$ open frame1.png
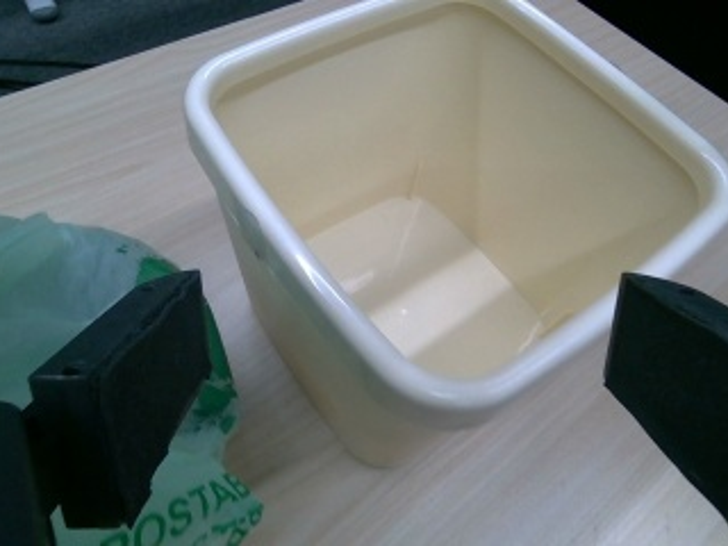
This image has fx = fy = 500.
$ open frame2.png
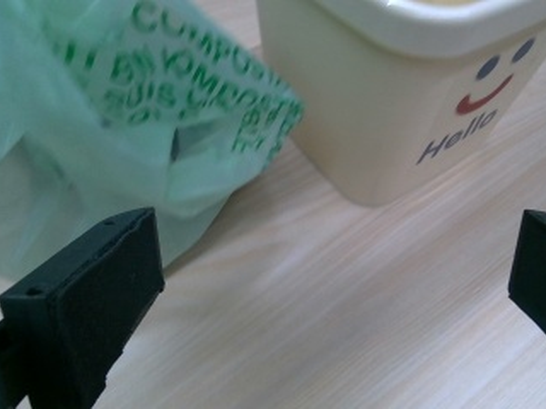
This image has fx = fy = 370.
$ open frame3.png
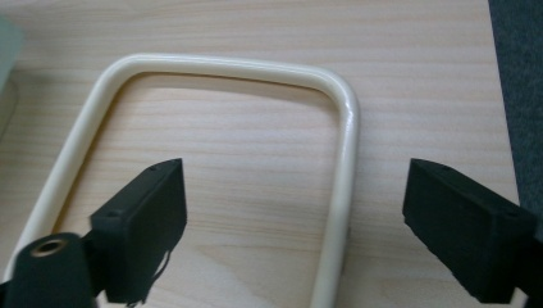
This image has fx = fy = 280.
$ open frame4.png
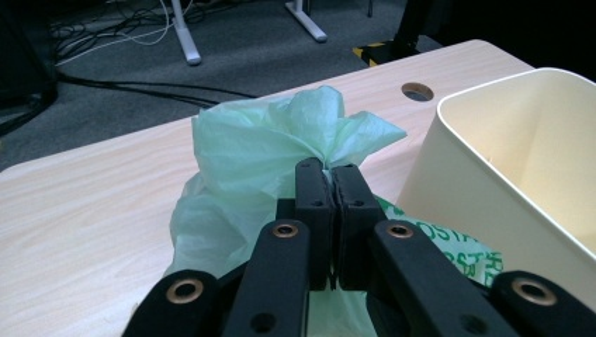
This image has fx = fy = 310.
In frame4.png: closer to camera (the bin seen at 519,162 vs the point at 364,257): The point at 364,257
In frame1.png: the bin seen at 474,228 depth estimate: 0.32 metres
